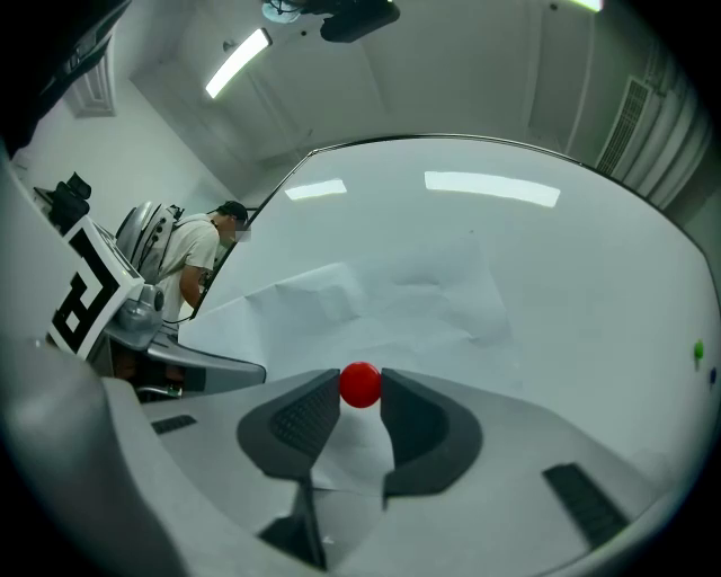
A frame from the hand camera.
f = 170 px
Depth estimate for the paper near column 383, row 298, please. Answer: 145 mm.
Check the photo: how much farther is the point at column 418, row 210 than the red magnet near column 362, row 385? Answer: 73 mm.
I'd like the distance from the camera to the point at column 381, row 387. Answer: 103 mm.
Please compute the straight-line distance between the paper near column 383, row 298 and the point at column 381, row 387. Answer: 71 mm.
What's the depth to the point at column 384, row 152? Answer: 270 mm.
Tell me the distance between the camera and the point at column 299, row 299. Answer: 163 mm.
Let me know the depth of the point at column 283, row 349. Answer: 151 mm.
